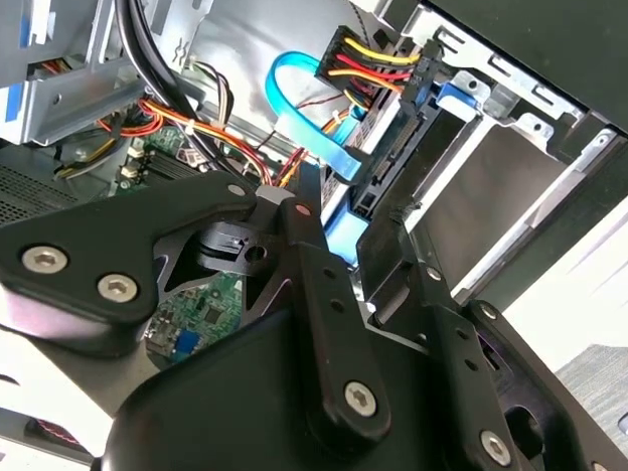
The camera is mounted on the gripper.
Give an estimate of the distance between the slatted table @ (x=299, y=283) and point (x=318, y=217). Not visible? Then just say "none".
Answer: none
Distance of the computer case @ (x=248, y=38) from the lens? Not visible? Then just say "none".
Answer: 30.5cm
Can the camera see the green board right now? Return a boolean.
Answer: True
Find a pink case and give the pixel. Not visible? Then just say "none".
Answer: none
